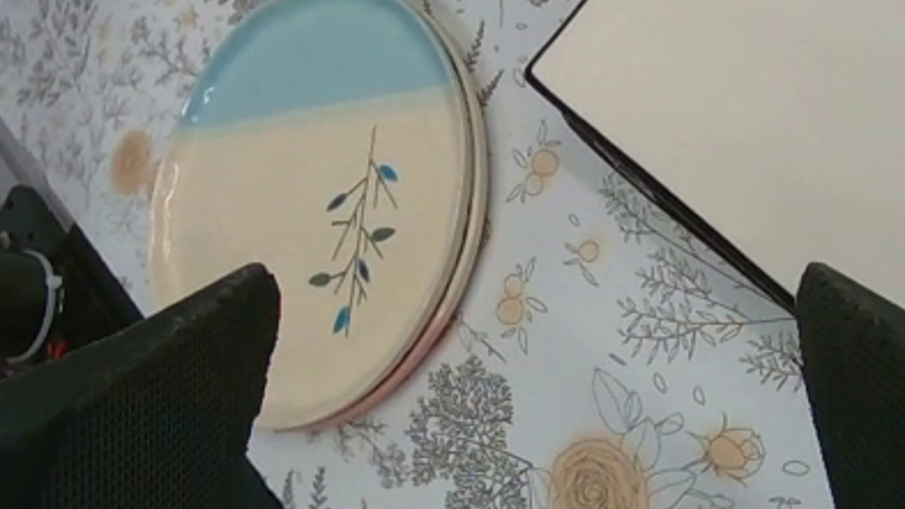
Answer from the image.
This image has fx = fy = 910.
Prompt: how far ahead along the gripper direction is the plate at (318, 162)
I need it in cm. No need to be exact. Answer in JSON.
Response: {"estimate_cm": 19}

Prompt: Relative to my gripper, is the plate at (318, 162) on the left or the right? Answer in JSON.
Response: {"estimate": "left"}

